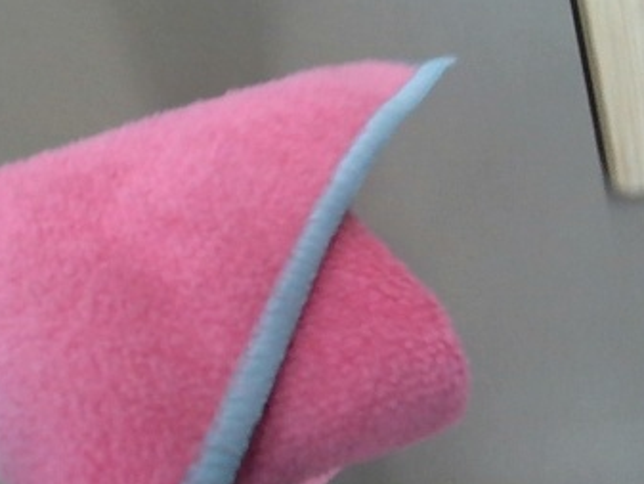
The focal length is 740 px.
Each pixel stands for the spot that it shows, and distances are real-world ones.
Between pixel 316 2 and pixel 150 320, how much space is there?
260mm

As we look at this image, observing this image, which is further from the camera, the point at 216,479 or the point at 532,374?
the point at 532,374

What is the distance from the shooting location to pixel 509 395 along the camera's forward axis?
36.7cm

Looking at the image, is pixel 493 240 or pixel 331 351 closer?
pixel 331 351

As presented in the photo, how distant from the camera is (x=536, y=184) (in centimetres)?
34.7

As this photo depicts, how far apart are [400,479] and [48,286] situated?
30.0 centimetres

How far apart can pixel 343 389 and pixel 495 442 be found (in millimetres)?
273

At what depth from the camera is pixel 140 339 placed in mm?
117

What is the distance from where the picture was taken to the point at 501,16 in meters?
0.335

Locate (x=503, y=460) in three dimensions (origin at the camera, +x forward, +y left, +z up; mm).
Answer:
(373, -87, -106)

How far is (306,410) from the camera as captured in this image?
0.394 ft

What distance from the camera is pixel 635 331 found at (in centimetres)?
35.2

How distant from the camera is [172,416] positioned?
112mm

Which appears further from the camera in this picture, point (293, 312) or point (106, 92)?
point (106, 92)

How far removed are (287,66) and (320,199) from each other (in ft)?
0.764

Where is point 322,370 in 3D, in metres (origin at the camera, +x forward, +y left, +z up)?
(0.122, 0.000, -0.021)

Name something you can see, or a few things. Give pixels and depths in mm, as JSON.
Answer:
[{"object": "cloth", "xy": [148, 322], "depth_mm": 118}]

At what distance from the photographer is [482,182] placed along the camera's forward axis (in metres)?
0.350
